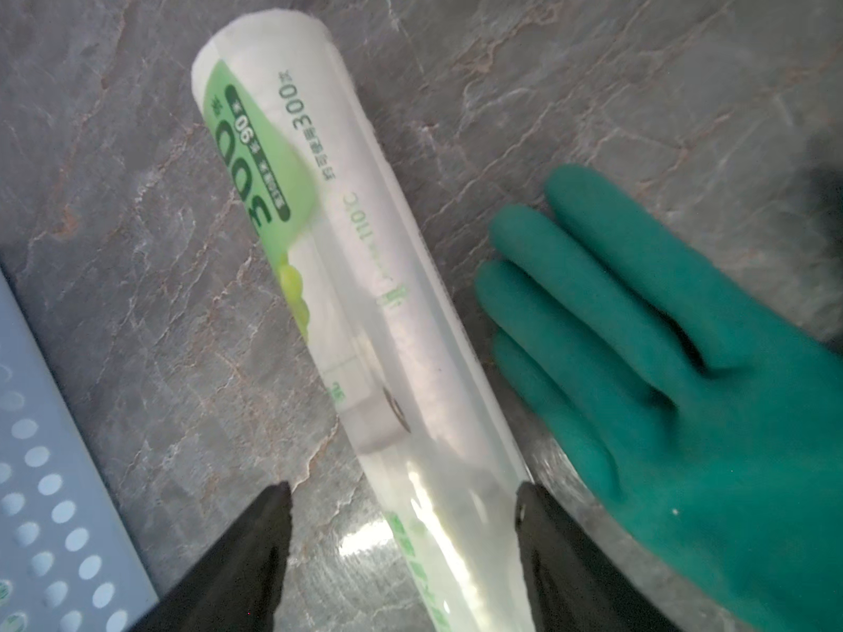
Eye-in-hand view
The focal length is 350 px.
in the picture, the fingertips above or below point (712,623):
above
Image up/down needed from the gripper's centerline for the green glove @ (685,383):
up
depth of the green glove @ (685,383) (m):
0.096
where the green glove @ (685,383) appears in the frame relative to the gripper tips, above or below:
above
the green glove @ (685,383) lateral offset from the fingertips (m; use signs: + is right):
0.077
